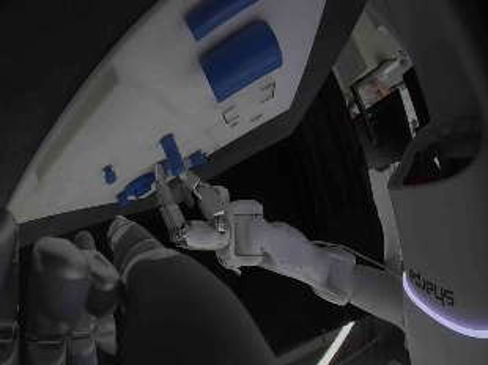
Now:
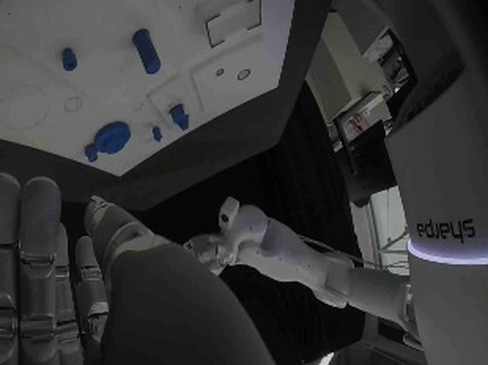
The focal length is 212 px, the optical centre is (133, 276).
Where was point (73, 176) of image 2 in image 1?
[105, 209]
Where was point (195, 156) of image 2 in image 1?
[213, 164]
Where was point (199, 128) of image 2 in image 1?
[214, 152]
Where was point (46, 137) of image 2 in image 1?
[86, 201]
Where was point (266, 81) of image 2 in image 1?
[278, 109]
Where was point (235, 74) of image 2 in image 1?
[248, 119]
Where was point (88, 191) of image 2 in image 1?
[115, 213]
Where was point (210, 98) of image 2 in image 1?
[224, 138]
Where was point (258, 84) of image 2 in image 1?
[270, 114]
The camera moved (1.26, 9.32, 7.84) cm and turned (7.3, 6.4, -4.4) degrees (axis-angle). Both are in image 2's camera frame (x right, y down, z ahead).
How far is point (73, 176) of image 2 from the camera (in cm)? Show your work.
Same point in image 1: (105, 209)
Lens distortion: too large to triangulate
Depth by eye: about 40.8 cm
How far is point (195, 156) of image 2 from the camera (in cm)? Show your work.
Same point in image 1: (213, 164)
Lens distortion: too large to triangulate
Depth by eye: about 52.9 cm
